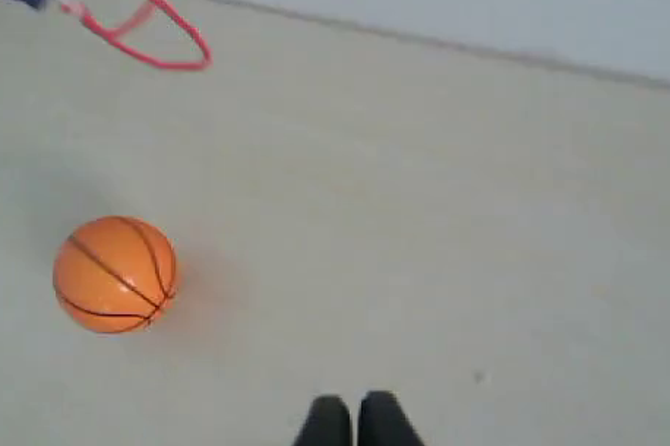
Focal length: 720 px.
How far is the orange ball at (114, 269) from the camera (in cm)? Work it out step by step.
True size ≈ 5.5 cm
Endpoints: (114, 217), (114, 332)
Size in the image = 332 - 217 = 115 px
Distance from the camera = focal length × true size / size in the image = 720 × 5.5 / 115 = 34.4 cm
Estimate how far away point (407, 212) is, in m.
0.337
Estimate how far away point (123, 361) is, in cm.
39.3
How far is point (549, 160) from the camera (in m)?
0.312
